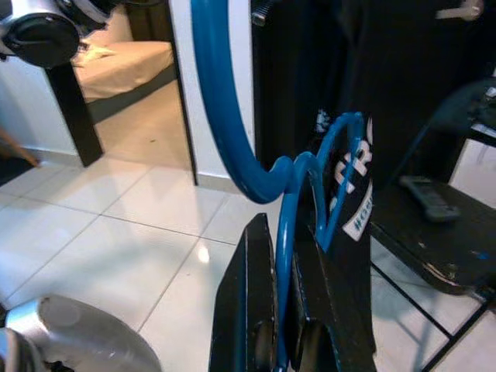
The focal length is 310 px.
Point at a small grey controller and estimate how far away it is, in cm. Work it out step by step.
Position in the image: (438, 211)
Opposite edges: (406, 176), (449, 221)
Span in pixels = √((449 − 406)² + (221 − 176)²) = 62 px
True span ≈ 17.7 cm
Distance = focal length × true span / span in pixels = 310 × 17.7 / 62 = 88.5 cm
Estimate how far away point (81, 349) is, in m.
0.346
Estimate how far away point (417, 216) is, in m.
0.866
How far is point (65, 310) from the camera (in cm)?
35.9
